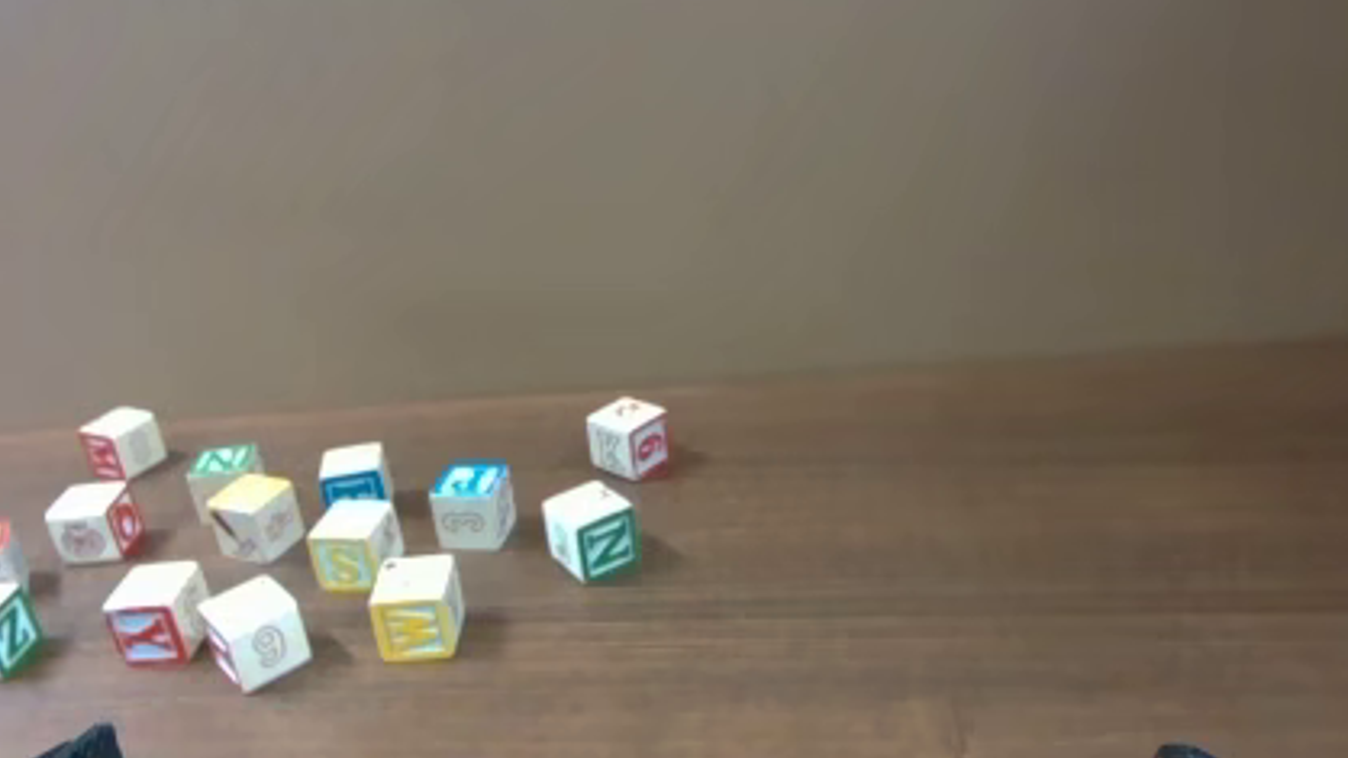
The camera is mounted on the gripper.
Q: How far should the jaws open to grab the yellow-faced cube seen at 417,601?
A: Roughly 1.4in.
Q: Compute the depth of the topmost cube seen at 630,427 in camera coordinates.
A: Roughly 20.7in.
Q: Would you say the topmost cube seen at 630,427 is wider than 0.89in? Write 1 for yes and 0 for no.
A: 1
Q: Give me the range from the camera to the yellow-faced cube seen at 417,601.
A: Roughly 16.1in.
